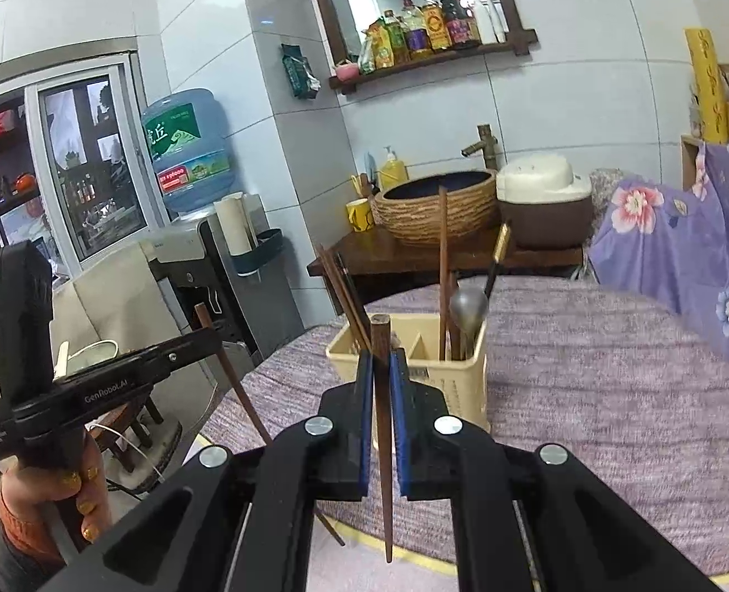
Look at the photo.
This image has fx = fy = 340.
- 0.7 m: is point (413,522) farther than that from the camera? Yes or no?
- no
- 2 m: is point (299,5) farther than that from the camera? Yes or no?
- no
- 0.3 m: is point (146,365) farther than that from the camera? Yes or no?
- no
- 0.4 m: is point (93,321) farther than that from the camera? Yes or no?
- yes
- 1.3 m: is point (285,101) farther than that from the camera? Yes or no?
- no
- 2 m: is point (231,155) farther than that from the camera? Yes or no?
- no
